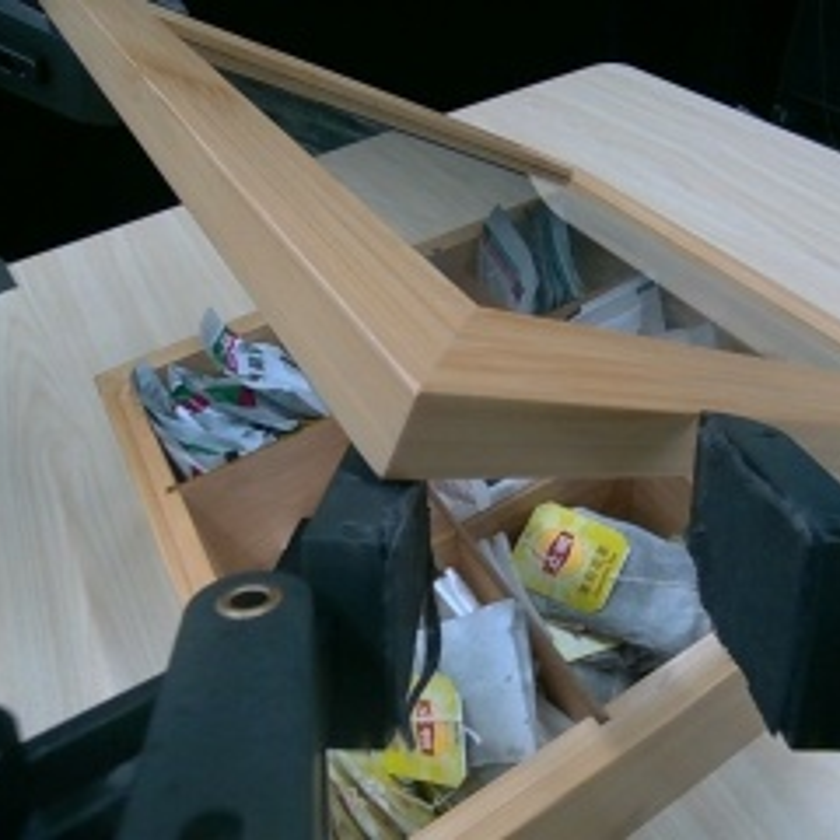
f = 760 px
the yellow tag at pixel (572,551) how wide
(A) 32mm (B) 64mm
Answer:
A
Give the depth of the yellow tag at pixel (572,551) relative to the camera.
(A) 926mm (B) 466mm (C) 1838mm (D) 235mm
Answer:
D
